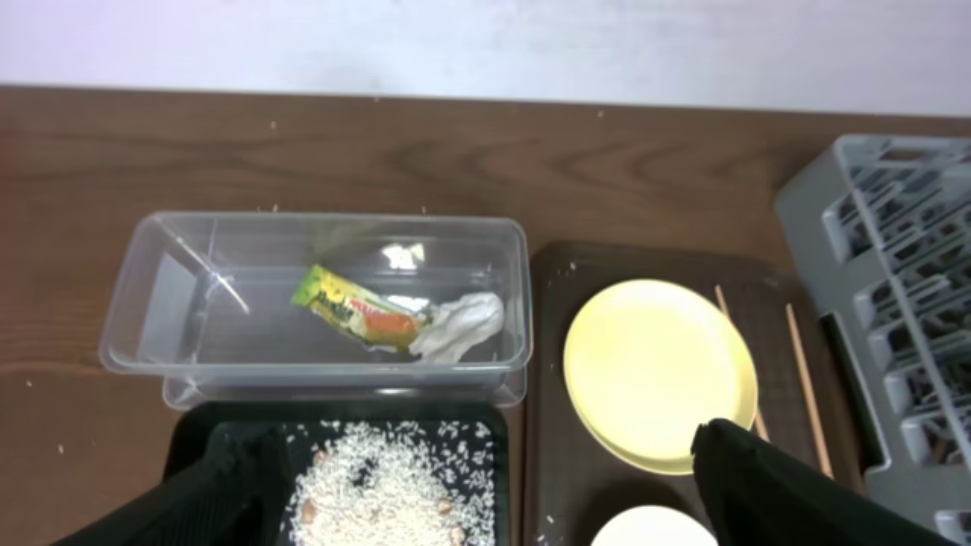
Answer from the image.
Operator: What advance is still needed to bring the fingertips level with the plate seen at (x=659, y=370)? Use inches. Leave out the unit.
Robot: 12.5
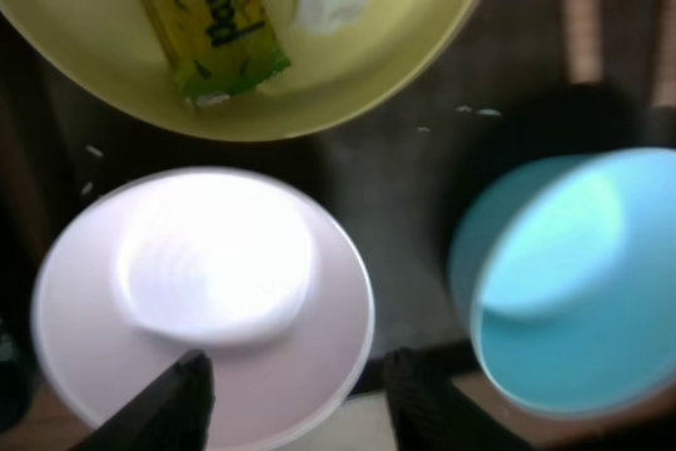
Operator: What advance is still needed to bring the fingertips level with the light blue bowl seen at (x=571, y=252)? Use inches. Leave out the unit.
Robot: 4.4
